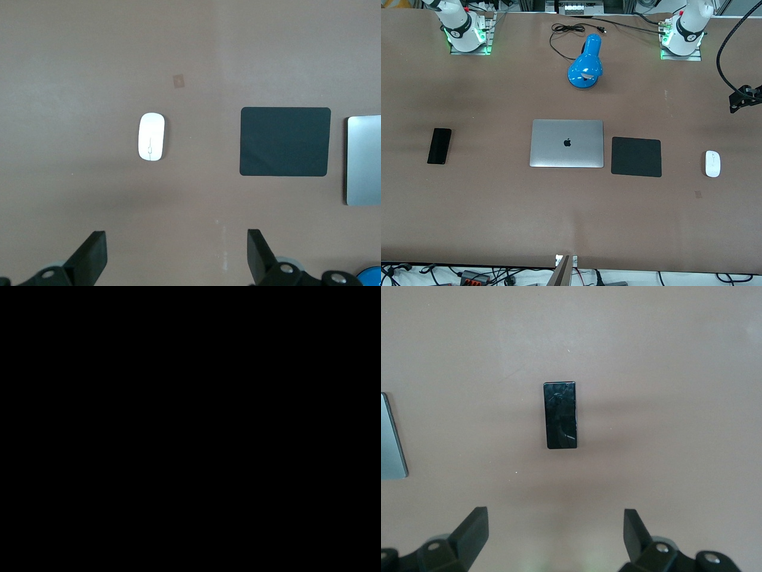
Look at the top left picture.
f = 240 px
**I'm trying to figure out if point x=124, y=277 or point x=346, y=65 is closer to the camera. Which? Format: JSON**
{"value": "point x=346, y=65"}

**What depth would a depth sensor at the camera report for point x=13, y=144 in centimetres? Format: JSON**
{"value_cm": 59.1}

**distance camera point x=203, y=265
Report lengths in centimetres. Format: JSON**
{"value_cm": 60.0}

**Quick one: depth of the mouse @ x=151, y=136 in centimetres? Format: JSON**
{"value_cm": 55.9}

